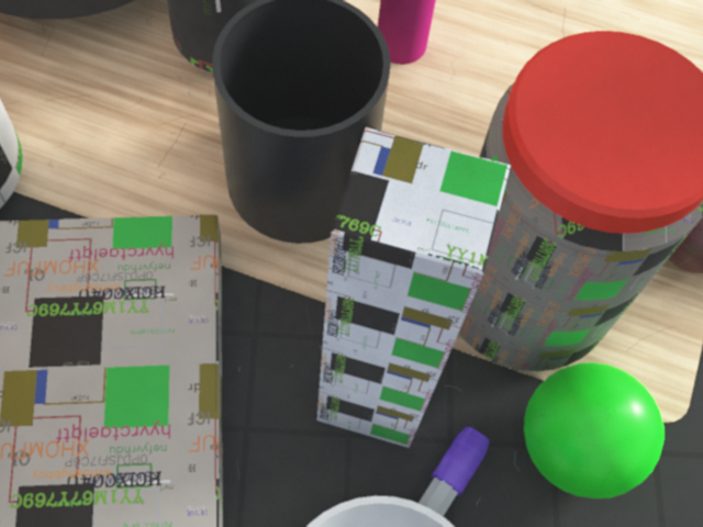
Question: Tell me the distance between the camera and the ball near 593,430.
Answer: 384 millimetres.

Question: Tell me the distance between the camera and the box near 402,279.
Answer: 280 millimetres.

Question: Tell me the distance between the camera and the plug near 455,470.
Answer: 418 millimetres.

